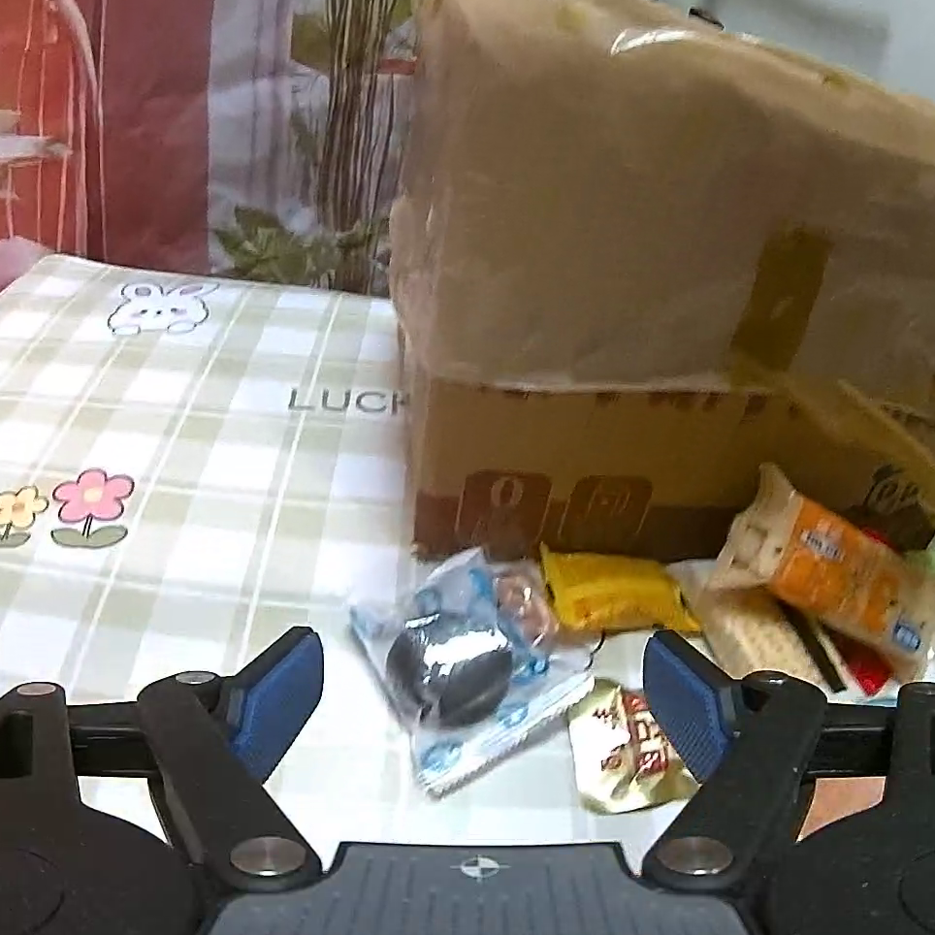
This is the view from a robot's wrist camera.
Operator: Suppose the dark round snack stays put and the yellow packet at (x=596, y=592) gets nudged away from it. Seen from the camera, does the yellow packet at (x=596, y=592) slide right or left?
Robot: Right
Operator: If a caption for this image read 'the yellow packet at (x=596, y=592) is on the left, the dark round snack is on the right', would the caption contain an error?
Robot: Yes
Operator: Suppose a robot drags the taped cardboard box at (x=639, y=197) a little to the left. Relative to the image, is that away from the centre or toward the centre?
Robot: Toward the centre
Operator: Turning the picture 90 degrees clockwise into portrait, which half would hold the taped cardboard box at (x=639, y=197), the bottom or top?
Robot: Bottom
